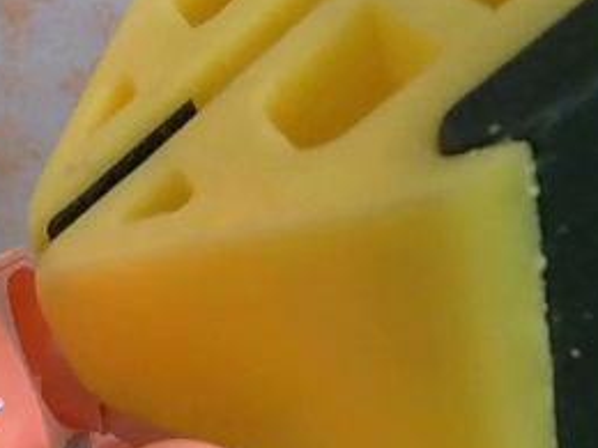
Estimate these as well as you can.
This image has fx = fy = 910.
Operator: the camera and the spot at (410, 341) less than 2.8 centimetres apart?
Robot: Nope
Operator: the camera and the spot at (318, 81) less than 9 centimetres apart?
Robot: Yep
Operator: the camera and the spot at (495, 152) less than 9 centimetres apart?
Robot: Yep
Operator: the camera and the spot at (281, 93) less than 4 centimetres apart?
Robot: Nope
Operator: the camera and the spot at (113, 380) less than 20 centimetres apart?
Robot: Yep
